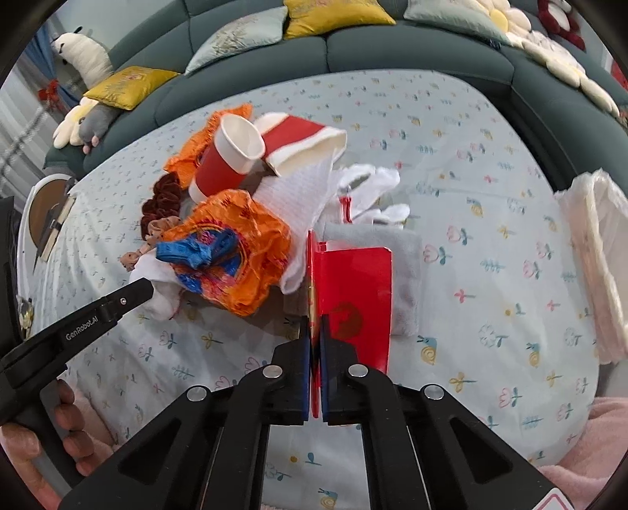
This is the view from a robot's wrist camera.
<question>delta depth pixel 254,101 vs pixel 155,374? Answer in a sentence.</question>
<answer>Relative to pixel 155,374, pixel 254,101 is further back by 16.4 cm.</answer>
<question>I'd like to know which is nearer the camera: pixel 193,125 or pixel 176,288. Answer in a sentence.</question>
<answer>Of pixel 193,125 and pixel 176,288, the shallower in depth is pixel 176,288.</answer>
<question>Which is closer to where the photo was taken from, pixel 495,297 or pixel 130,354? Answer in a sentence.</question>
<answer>For pixel 495,297 versus pixel 130,354, closer to the camera is pixel 495,297.</answer>
